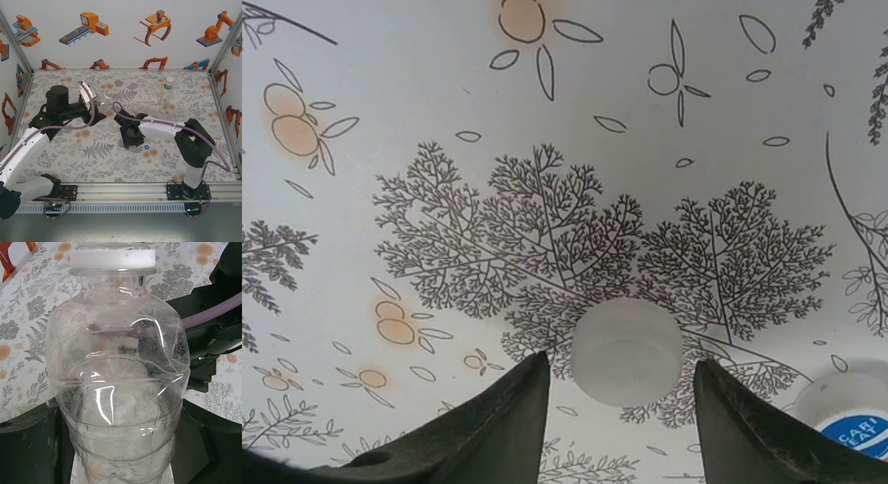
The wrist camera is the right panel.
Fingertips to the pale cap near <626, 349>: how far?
0.5 in
